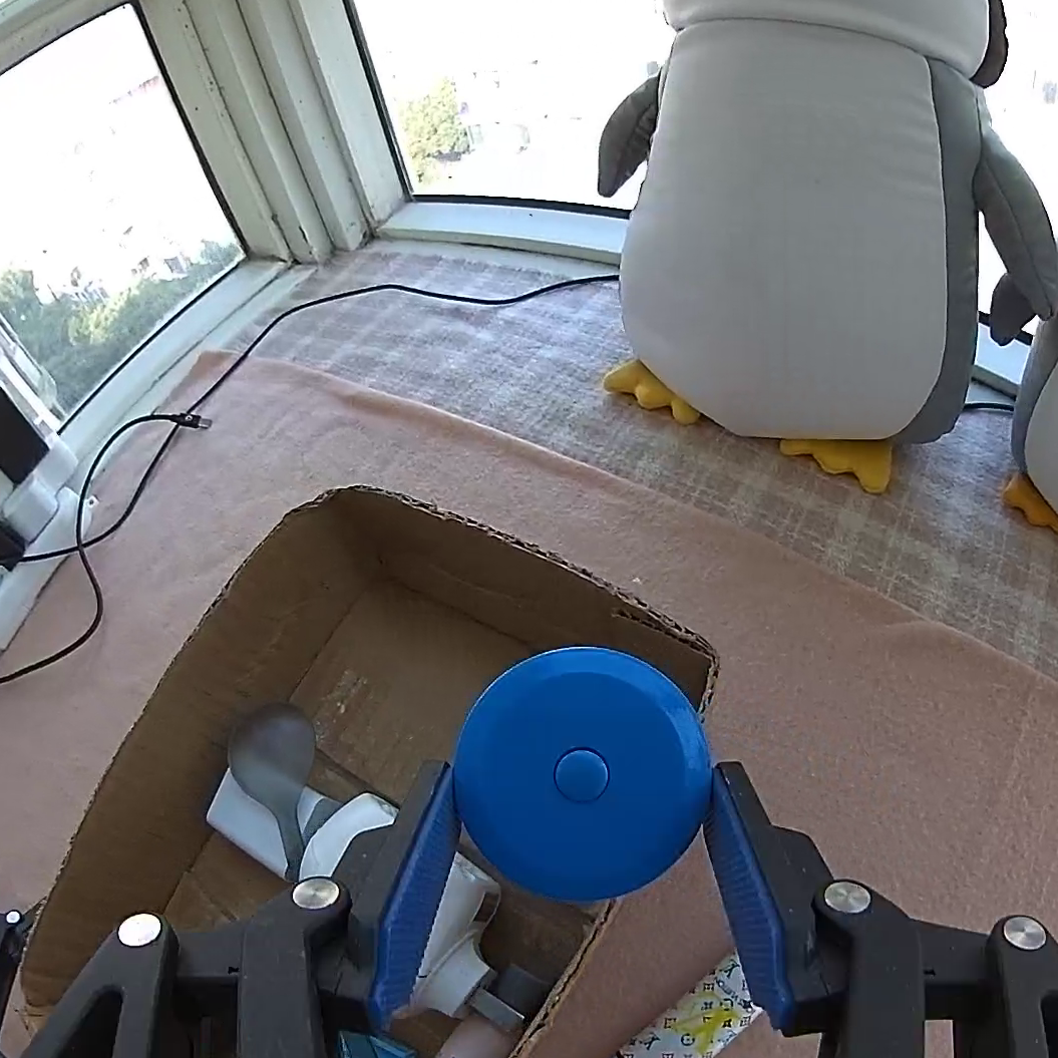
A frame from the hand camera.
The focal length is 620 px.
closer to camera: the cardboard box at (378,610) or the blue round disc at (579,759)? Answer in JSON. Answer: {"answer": "blue round disc"}
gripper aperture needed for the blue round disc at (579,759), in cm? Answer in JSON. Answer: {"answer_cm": 4.8}
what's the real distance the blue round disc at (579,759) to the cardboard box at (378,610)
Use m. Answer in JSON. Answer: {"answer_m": 0.171}
